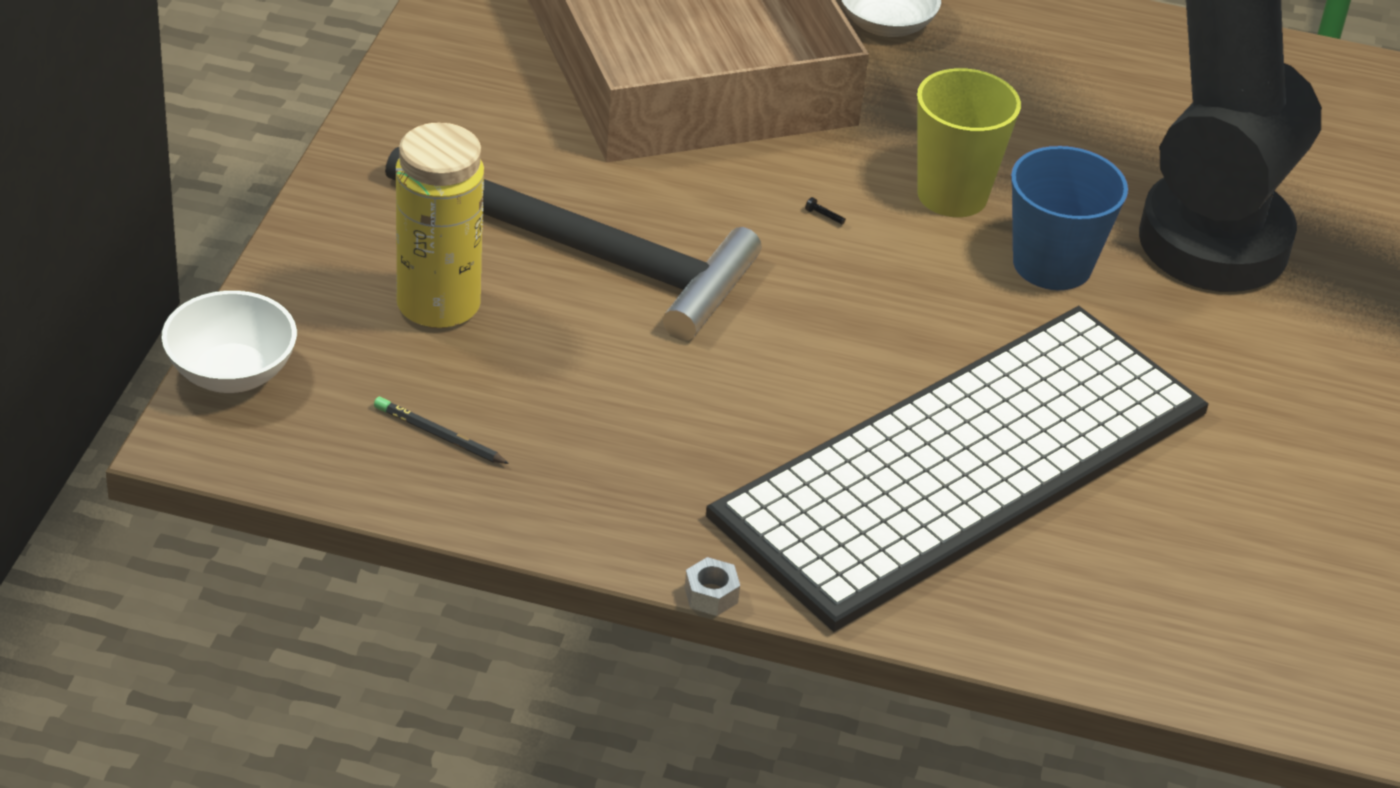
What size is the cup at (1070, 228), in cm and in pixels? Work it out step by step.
Actual size ~ 10.6 cm
Opposite edges: (1070, 147), (1070, 288)
Size in the image = 288 - 147 = 141 px
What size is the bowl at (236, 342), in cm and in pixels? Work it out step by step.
Actual size ~ 9.0 cm
Opposite edges: (163, 342), (294, 342)
Size in the image = 294 - 163 = 131 px
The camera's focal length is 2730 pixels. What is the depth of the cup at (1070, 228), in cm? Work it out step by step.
Distance = focal length * actual size / size in the image = 2730 * 10.6 / 141 = 205.2 cm
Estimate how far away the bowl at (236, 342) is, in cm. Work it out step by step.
Distance = focal length * actual size / size in the image = 2730 * 9.0 / 131 = 187.6 cm
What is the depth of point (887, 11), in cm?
228.5
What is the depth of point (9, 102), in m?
2.345
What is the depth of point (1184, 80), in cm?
224.9
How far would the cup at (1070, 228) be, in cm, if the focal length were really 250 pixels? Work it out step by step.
Distance = focal length * actual size / size in the image = 250 * 10.6 / 141 = 18.8 cm
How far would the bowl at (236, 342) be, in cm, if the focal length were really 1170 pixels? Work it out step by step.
Distance = focal length * actual size / size in the image = 1170 * 9.0 / 131 = 80.4 cm
